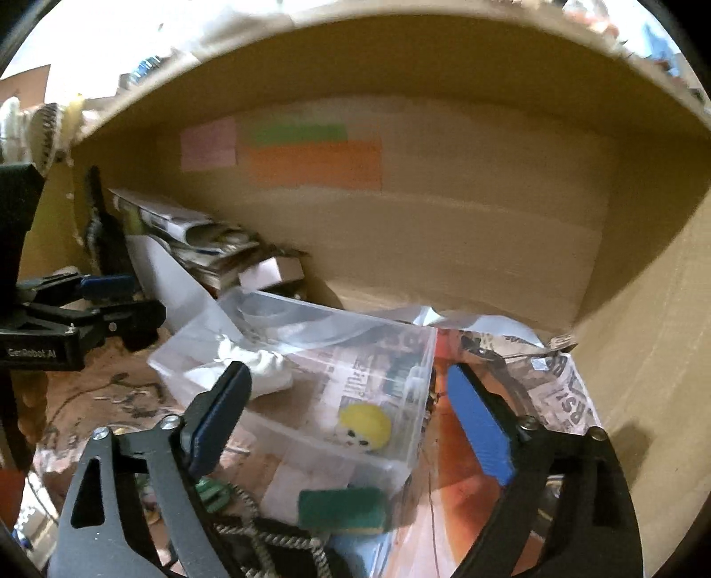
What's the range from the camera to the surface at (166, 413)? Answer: 23.5 cm
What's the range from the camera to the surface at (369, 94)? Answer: 26.9 cm
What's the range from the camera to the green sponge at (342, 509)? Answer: 15.2 cm
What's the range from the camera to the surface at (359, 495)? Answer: 16.3 cm
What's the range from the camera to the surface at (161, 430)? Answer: 6.2 cm
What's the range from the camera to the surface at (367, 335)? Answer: 30.9 cm
